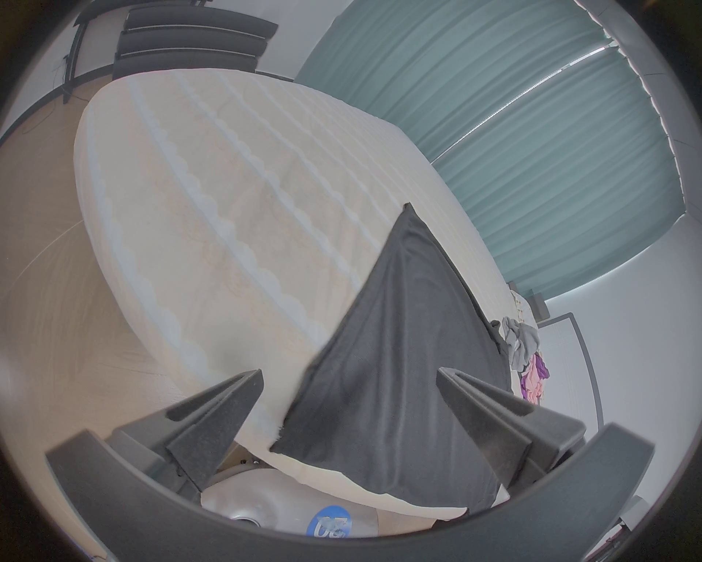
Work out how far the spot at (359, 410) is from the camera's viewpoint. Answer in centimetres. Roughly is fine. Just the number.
14
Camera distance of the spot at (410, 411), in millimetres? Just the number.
174
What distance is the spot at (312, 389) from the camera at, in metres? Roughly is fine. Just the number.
0.13
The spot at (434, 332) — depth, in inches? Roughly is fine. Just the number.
10
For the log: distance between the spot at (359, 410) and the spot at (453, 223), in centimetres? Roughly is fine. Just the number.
71
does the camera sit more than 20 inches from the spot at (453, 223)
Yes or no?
yes
